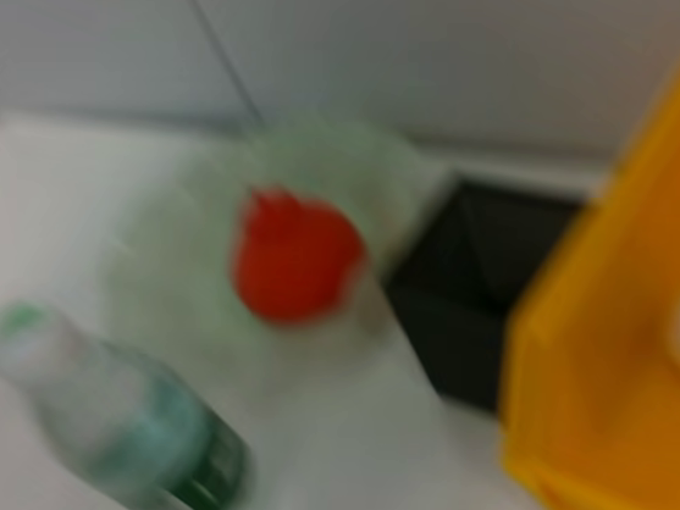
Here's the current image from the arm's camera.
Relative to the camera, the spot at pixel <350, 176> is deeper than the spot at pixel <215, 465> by 184 mm.
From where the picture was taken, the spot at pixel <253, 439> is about 428 mm away.
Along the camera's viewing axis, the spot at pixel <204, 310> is 506 mm out.
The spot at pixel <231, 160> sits 564 mm from the camera.
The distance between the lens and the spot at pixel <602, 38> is 404 mm.
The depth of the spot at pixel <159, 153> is 690 mm.
